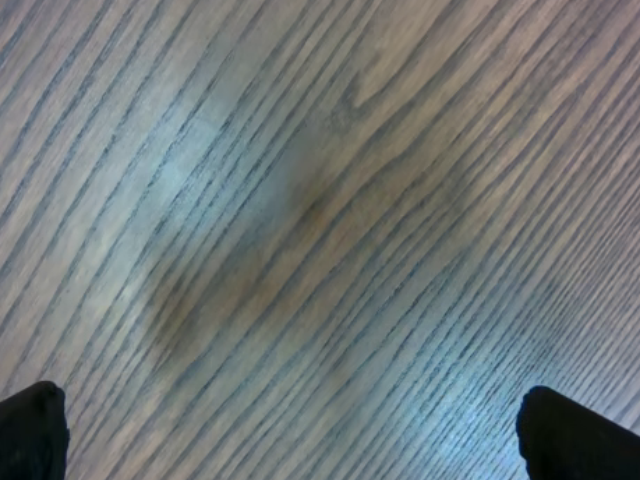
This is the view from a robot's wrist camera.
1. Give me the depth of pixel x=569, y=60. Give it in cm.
Approx. 16.9 centimetres.
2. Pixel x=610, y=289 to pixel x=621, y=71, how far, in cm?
Approx. 8.3 centimetres.
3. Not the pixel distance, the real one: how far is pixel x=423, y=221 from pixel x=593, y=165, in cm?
Approx. 6.8 centimetres.
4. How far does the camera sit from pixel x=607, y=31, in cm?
Approx. 16.9 centimetres.
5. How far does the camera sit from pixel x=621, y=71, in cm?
Approx. 17.2 centimetres.
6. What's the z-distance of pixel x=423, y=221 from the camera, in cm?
Approx. 17.2 centimetres.
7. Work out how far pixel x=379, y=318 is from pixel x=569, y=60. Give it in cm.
Approx. 11.9 centimetres.
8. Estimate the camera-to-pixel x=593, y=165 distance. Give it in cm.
Approx. 17.5 centimetres.
